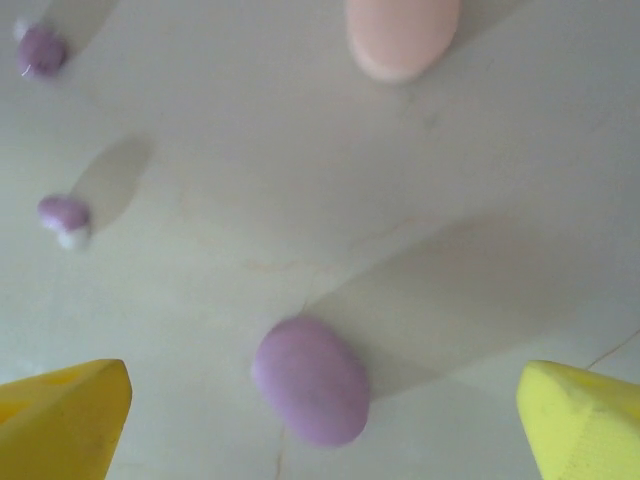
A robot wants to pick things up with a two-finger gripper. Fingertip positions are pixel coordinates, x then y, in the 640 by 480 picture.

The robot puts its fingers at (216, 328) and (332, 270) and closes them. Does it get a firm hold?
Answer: No

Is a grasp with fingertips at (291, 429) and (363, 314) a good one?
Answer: Yes

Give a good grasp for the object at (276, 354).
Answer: [[262, 397], [376, 337]]

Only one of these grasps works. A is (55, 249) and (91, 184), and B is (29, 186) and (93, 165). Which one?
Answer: A

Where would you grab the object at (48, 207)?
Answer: [[40, 223], [106, 215]]

